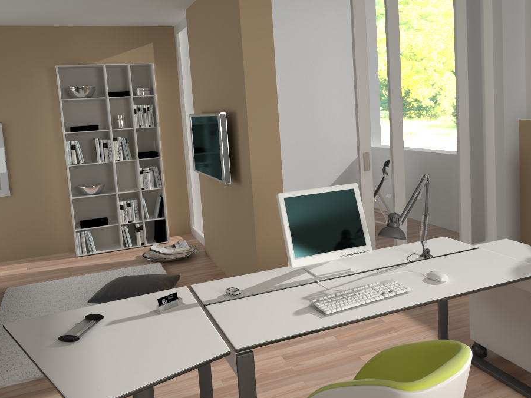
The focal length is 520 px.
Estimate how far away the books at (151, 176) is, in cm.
625.6
